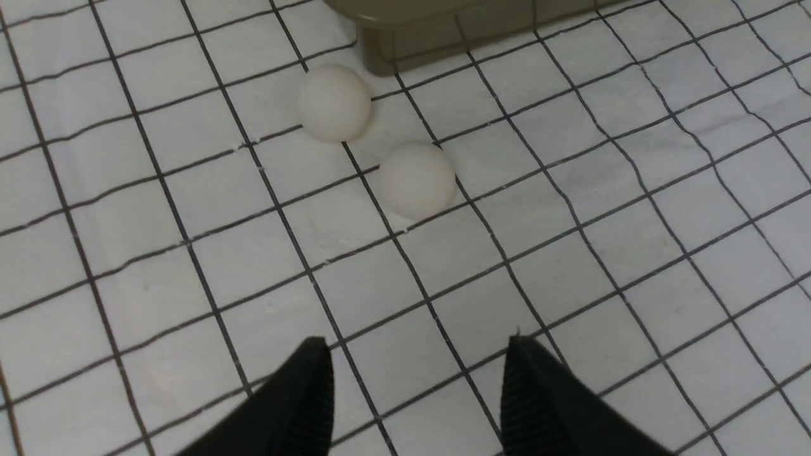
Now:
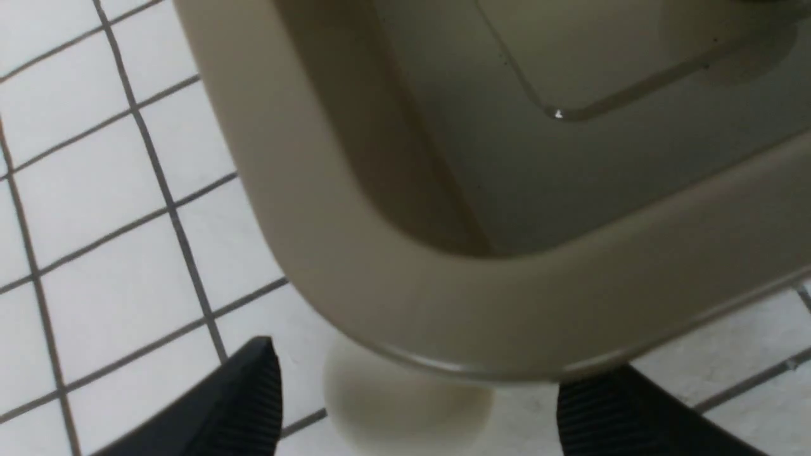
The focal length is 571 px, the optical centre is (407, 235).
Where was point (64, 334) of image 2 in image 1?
[140, 92]
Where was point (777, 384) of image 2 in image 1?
[488, 134]
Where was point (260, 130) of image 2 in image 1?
out of view
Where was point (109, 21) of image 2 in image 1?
out of view
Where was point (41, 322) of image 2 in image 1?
[124, 86]
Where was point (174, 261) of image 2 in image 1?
[205, 63]
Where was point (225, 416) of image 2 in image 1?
on the gripper
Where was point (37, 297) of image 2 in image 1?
[120, 73]
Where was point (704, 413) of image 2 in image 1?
on the gripper
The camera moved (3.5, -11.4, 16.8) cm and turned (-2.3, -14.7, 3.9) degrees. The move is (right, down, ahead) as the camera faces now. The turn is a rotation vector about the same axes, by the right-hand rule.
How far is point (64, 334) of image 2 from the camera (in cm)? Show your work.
Same point in image 1: (140, 92)
Lens distortion: small
Corrected for the turn = (140, 92) rotated by (2.3, 14.7, -3.9) degrees = (292, 93)
Disparity in y = 93 - 334 = -241 px
Pixels from centre = 93 - 235 = -142 px
Depth = (focal length * move down - pixels from centre * move ahead) / disparity = (571 * (-11.4) - (-142) * 16.8) / (-241) = (-6509.4 - (-2385.6)) / (-241) = -4123.8 / (-241) = 17.1 cm
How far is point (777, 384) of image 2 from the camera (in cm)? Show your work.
Same point in image 1: (488, 134)
Lens distortion: small
Corrected for the turn = (488, 134) rotated by (2.3, 14.7, -3.9) degrees = (639, 91)
Disparity in y = 91 - 384 = -293 px
Pixels from centre = 91 - 235 = -144 px
Depth = (focal length * move down - pixels from centre * move ahead) / disparity = (571 * (-11.4) - (-144) * 16.8) / (-293) = (-6509.4 - (-2419.2)) / (-293) = -4090.2 / (-293) = 14.0 cm
